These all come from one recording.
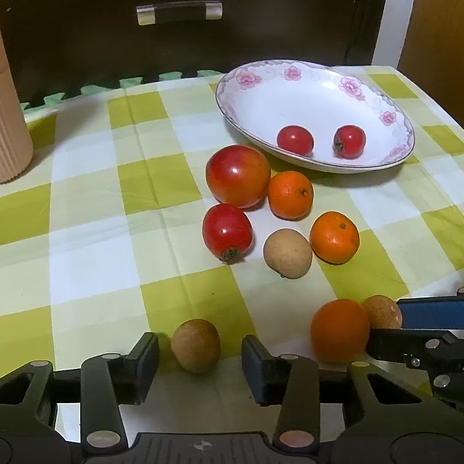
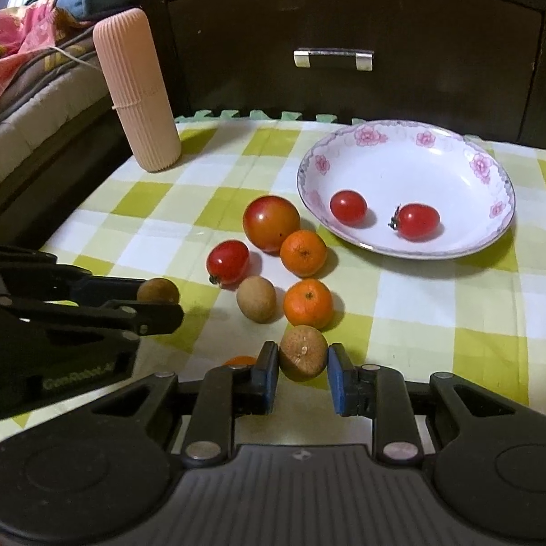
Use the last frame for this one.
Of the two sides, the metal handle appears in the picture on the right.
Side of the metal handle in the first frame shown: left.
